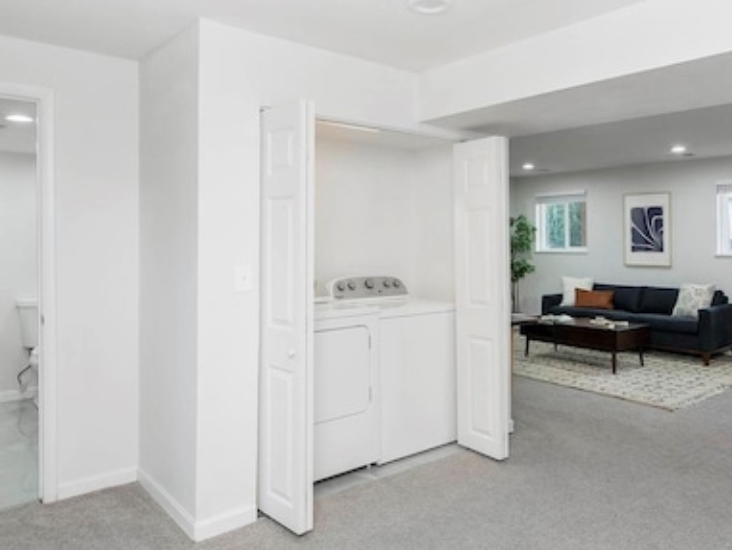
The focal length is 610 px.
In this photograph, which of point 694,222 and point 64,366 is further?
point 694,222

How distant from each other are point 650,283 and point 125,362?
6751 mm

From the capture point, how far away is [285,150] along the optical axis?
2863 mm

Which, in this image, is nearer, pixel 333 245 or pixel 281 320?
pixel 281 320

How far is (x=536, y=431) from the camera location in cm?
425

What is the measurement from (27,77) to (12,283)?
2.94 m

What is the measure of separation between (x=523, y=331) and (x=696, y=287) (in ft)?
7.09

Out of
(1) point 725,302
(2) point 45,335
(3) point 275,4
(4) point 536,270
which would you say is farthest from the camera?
(4) point 536,270

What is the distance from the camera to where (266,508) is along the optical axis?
3.01 m

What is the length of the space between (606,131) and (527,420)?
2.85m

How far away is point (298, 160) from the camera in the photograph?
2.76 metres

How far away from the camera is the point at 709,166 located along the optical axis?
7238 millimetres

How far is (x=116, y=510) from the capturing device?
10.2 feet

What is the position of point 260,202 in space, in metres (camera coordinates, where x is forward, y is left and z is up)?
(3.04, 0.50, 0.34)

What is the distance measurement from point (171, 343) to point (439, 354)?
5.44 feet

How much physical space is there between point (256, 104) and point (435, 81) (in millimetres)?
1122

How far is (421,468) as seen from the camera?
3605 mm

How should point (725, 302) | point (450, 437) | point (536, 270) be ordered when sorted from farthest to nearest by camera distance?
point (536, 270) > point (725, 302) > point (450, 437)

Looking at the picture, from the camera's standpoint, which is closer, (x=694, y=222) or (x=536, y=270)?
(x=694, y=222)

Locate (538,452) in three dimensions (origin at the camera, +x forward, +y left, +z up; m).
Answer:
(3.81, -1.11, -1.14)

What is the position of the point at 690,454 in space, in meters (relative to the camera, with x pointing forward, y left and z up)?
(3.68, -2.05, -1.13)

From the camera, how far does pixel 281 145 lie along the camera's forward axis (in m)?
2.89

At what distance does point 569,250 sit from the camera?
9009mm
